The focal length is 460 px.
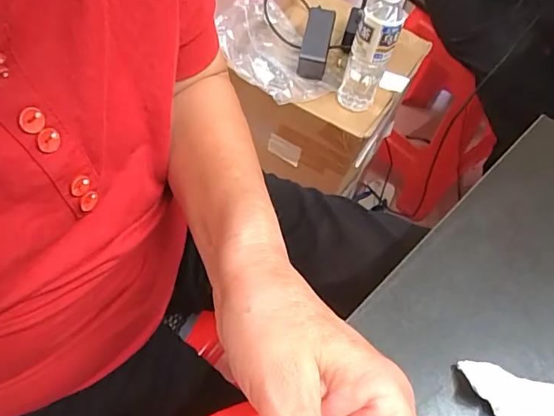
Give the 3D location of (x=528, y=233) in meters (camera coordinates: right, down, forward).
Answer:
(0.189, 0.019, 0.356)

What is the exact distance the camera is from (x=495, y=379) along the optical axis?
0.273 m

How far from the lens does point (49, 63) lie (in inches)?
8.96

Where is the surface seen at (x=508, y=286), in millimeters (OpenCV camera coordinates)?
(160, 55, 325)

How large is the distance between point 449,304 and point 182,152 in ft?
0.679

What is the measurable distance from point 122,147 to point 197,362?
24.2 cm

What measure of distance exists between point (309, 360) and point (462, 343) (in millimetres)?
161

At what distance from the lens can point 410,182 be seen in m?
1.157

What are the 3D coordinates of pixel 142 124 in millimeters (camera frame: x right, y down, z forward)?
(-88, -54, 297)

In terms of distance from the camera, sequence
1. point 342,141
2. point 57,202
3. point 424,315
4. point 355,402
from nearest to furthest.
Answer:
point 355,402 → point 57,202 → point 424,315 → point 342,141

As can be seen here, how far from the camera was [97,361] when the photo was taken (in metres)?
0.358

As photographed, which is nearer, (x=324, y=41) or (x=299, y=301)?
(x=299, y=301)

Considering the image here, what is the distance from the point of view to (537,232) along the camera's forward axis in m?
0.360

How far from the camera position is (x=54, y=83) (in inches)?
9.15

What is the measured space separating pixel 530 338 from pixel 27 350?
1.093 ft

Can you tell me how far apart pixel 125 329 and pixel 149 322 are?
30mm

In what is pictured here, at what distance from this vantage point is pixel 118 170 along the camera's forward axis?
0.975ft

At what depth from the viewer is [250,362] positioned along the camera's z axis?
17.4cm

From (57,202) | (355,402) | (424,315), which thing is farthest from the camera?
(424,315)

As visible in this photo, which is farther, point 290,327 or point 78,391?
point 78,391

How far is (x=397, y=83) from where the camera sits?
0.858 metres

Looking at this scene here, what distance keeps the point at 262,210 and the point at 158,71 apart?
4.56 inches

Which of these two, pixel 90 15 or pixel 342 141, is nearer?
pixel 90 15
